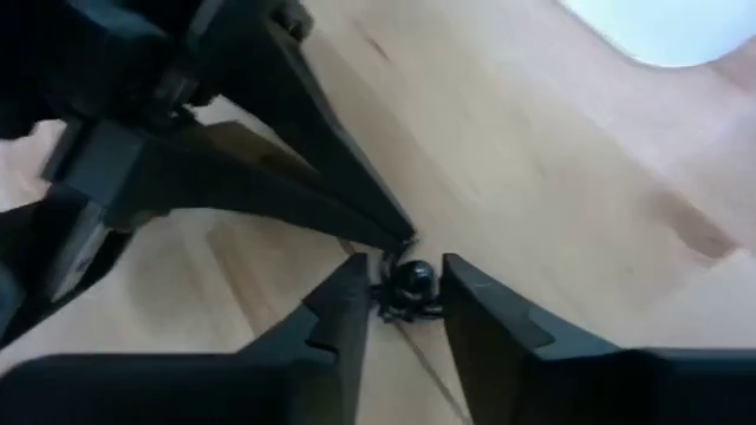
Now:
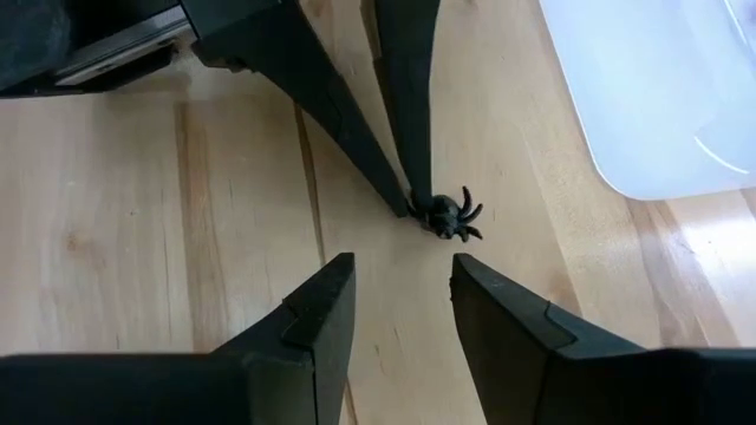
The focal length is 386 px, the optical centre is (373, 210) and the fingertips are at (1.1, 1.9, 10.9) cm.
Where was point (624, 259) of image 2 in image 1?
[745, 131]
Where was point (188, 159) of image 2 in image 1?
[236, 281]
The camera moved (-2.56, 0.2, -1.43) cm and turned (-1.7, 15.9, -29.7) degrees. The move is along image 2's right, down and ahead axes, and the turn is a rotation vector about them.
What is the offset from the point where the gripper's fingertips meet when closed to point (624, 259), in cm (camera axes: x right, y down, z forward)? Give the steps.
In image 1: (745, 131)
Lens distortion: small
Corrected for the turn = (745, 131) rotated by (1.7, -15.9, 29.7) degrees = (576, 270)
Disparity in x = 576 − 624 = -48 px
Pixels from centre = 576 − 373 = 203 px
Depth = (focal length × move right − pixels from centre × move ahead) / disparity = (386 × (-2.56) − 203 × (-1.43)) / (-48) = (-988.16 − (-290.29)) / (-48) = -697.87 / (-48) = 14.5 cm
Right of the camera = (x − centre x) × depth / focal length = (624 − 373) × 14.5 / 386 = 9.4 cm
Down from the camera = (y − centre y) × depth / focal length = (259 − 210) × 14.5 / 386 = 1.8 cm
Offset = (right, down, depth) − fingertips = (9.4, 1.8, 14.5) − (1.1, 1.9, 10.9) = (8.3, -0.1, 3.6) cm
Between the fingers? no
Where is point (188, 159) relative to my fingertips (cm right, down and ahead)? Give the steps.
In image 1: (236, 281)
Lens distortion: small
Corrected for the turn = (236, 281) rotated by (1.7, -15.9, 29.7) degrees = (85, 161)
Disparity in x = 85 − 188 = -103 px
Pixels from centre = 85 − 373 = -288 px
Depth = (focal length × move right − pixels from centre × move ahead) / disparity = (386 × (-2.56) − (-288) × (-1.43)) / (-103) = (-988.16 − 411.84) / (-103) = -1400 / (-103) = 13.6 cm
Right of the camera = (x − centre x) × depth / focal length = (188 − 373) × 13.6 / 386 = -6.5 cm
Down from the camera = (y − centre y) × depth / focal length = (159 − 210) × 13.6 / 386 = -1.8 cm
Offset = (right, down, depth) − fingertips = (-6.5, -1.8, 13.6) − (1.1, 1.9, 10.9) = (-7.6, -3.7, 2.7) cm
Between the fingers? no
